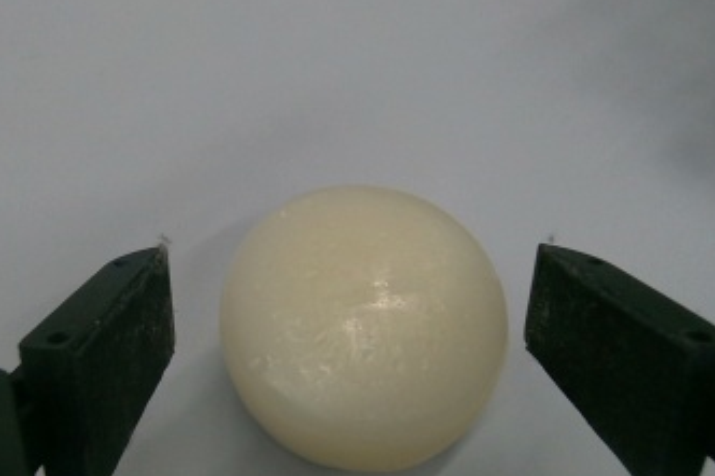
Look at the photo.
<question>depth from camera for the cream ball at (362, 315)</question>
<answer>Relative to the camera, the cream ball at (362, 315) sits at a depth of 3.9 inches.</answer>
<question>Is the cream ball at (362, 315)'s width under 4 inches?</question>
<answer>Yep</answer>
